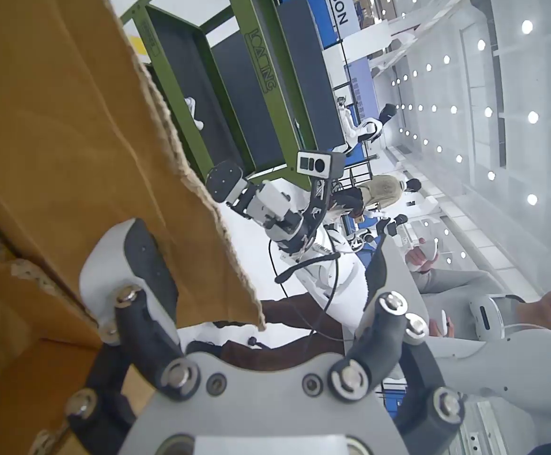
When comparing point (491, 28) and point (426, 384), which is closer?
point (426, 384)

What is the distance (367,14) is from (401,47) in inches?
45.28

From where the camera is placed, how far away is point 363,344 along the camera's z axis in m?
0.071

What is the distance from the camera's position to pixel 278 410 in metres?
0.052

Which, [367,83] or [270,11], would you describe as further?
[367,83]

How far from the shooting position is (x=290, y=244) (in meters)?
0.326

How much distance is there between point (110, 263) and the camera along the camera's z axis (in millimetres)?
80

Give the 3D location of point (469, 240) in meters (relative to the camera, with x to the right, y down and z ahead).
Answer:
(4.113, 0.276, 4.748)

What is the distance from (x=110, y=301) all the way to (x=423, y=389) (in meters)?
0.108

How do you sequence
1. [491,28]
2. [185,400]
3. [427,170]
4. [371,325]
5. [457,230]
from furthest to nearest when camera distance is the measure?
[427,170] > [457,230] > [491,28] > [371,325] > [185,400]

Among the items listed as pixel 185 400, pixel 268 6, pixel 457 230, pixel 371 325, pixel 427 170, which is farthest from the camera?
pixel 427 170

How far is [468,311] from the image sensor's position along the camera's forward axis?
0.721 meters

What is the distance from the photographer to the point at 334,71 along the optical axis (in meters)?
4.874

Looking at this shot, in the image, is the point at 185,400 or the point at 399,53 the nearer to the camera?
the point at 185,400

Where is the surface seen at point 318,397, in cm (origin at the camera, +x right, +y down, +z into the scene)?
(1.1, 4.2, 5.5)

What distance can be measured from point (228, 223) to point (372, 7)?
643.1 cm

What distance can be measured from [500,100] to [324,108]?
5.087m

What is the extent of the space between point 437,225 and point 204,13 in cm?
596.1

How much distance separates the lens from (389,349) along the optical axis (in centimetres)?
6.9

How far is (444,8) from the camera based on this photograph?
154.89 inches

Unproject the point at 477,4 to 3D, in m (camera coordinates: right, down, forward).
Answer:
(3.642, -4.003, 3.560)

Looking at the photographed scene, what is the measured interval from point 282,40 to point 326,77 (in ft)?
0.934

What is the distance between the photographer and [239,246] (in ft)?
5.626
